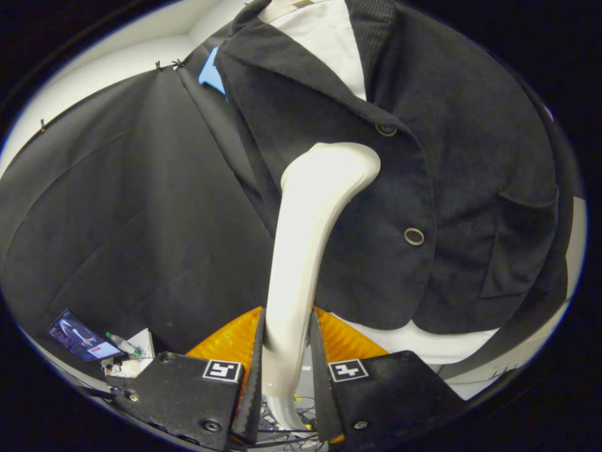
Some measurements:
Q: Let me know the depth of the garment steamer at column 310, row 251.
A: 12.8 cm
Q: Could you estimate how far the spot at column 161, row 120 is from the camera?
A: 59.2 cm
Q: Are the camera and the jacket at column 448, row 188 separated by more than 8 cm? Return a boolean.
A: True
Q: how far the spot at column 272, row 354 from the garment steamer at column 310, row 251
A: 8.4 cm
Q: Range to the spot at column 358, row 113?
A: 14.0 cm
Q: Quick one: depth of the spot at column 193, row 202?
A: 77.9 cm
Q: Taking 7 cm as the threshold, is the spot at column 272, row 354 beyond it from the camera? Return a boolean.
A: True
Q: Estimate depth: the spot at column 182, row 164.
A: 71.4 cm
